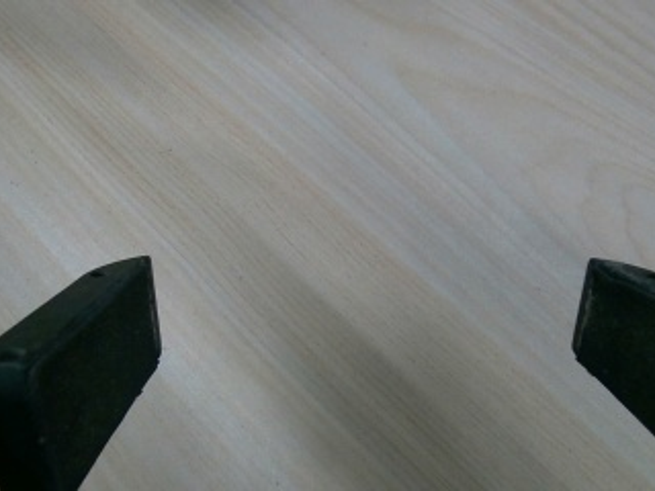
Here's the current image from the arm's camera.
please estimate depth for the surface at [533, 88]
15.7 centimetres
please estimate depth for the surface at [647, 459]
12.9 centimetres
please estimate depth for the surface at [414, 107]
15.8 centimetres
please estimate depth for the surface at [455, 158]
15.3 centimetres
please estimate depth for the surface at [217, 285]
14.8 centimetres
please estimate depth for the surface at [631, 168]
14.9 centimetres
